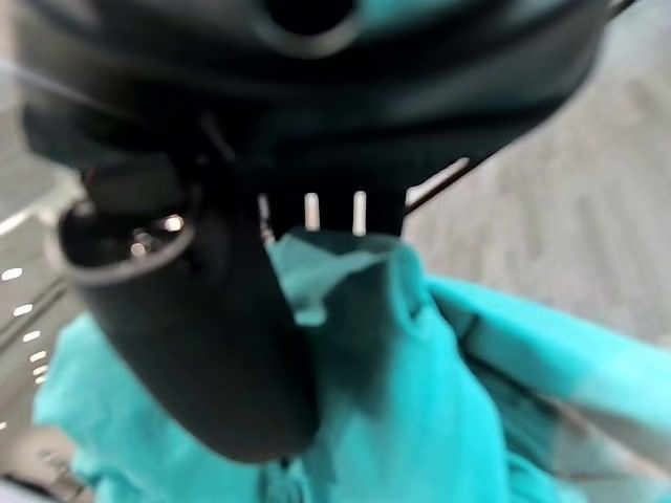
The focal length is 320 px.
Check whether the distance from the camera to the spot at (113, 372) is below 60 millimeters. No
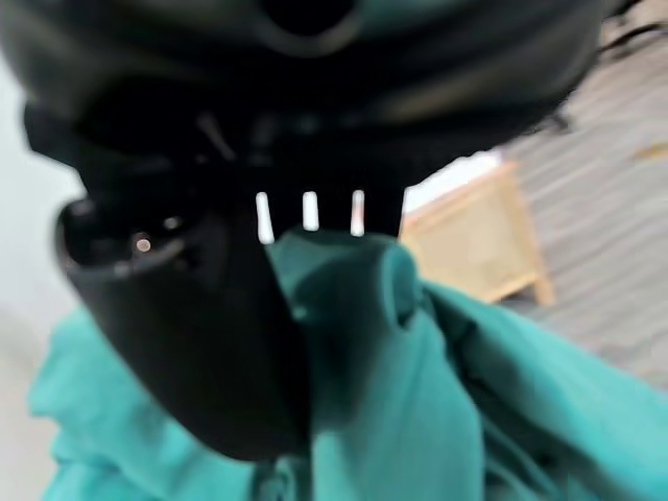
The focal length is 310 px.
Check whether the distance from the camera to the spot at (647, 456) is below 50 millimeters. No
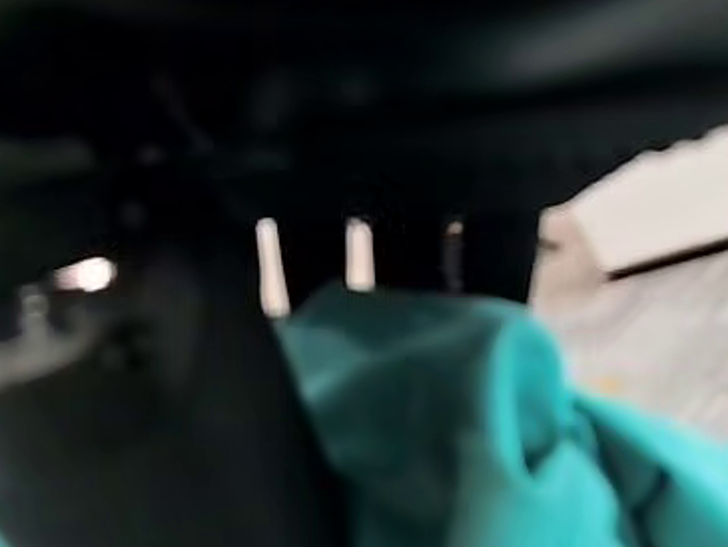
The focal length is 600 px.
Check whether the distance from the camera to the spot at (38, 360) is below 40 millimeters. No
